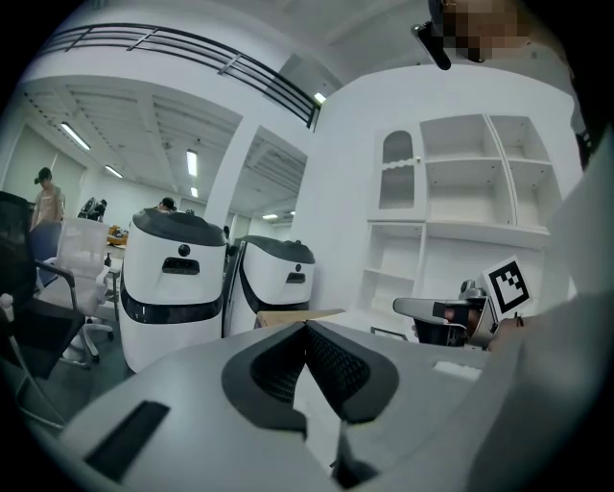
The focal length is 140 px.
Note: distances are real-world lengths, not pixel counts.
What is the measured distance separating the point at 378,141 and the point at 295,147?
53.60 inches

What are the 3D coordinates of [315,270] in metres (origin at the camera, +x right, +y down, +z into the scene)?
(0.086, 0.230, 1.350)

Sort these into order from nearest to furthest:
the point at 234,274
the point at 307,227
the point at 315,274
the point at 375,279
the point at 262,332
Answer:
the point at 262,332
the point at 375,279
the point at 234,274
the point at 315,274
the point at 307,227

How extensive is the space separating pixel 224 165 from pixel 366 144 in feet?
4.67

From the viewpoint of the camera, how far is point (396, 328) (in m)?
0.56

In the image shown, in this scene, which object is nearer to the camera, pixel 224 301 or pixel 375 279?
pixel 375 279

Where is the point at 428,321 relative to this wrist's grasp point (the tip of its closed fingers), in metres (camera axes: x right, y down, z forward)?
(0.152, 0.045, 0.033)

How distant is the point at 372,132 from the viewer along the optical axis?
1.11m

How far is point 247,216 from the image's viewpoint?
20.233ft

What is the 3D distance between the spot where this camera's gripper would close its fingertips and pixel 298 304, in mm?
967

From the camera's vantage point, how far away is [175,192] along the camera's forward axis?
15.138ft

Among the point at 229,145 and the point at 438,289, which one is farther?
the point at 229,145

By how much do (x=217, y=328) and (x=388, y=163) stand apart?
1383mm

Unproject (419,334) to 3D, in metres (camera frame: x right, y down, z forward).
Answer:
(0.169, 0.132, 0.163)

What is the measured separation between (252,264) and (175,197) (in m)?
6.67

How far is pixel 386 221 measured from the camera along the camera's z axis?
683 millimetres

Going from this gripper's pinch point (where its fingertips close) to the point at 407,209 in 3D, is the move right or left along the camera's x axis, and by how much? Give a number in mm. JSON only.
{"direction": "right", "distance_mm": 477}

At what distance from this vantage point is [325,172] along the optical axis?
1.54 meters

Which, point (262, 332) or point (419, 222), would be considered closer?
point (262, 332)

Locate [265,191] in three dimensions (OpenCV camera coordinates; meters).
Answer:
(-1.217, -1.630, 4.096)

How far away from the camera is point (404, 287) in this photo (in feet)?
2.43

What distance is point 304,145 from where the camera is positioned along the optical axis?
185.0 cm

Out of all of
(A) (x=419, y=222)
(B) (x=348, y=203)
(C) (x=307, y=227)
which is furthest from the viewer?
(C) (x=307, y=227)

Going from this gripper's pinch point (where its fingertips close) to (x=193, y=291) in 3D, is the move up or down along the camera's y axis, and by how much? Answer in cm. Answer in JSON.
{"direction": "down", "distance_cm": 16.7}

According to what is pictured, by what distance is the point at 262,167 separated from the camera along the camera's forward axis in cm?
282.1

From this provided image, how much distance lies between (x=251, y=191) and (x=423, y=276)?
15.343ft

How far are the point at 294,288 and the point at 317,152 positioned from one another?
1776mm
